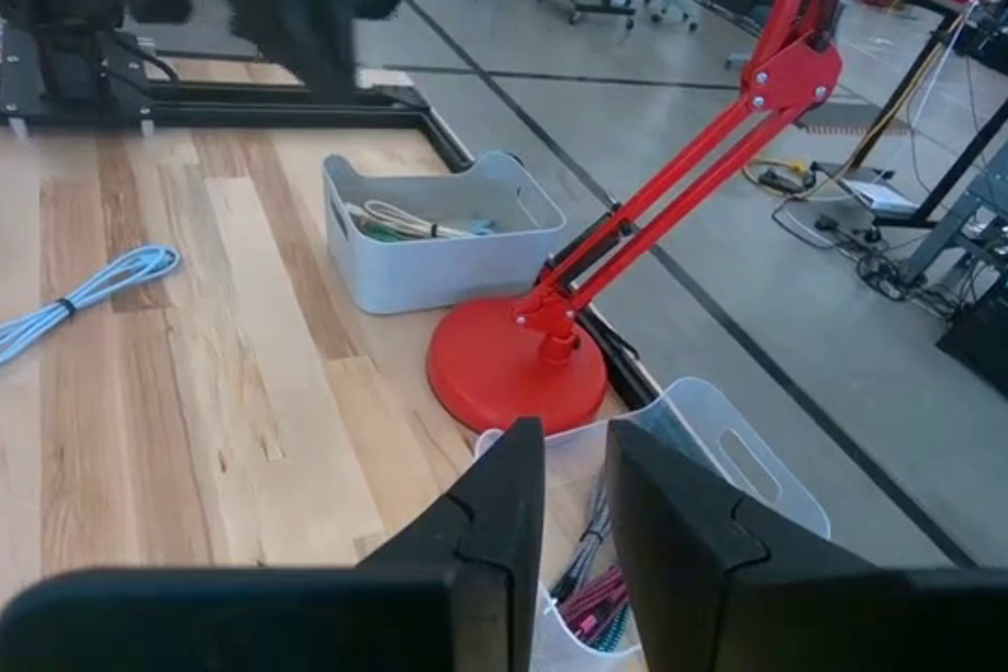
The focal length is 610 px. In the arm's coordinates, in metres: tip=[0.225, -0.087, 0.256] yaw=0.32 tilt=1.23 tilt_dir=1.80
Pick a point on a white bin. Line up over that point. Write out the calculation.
White bin: pixel (407, 273)
Where the gripper would land: below the image
Gap right in the image ≈ -0.048 m
Gap up in the image ≈ 0.341 m
Image right, in the arm's axes = (cos(yaw), sin(yaw)) = (cos(0.32), sin(0.32)) = (0.949, 0.315)
Image up, in the arm's axes = (-sin(yaw), cos(yaw)) = (-0.315, 0.949)
Move = gap right × image right + gap up × image up = -0.048 × (0.949, 0.315) + 0.341 × (-0.315, 0.949) = (-0.153, 0.308) m
New position = tip + move = (0.225, -0.087) + (-0.153, 0.308) = (0.072, 0.221) m
Length of the move = √((-0.153)² + 0.308²) = 0.344 m
Already lined up (within 0.02 m)? 0.344 ≥ 0.02, so no
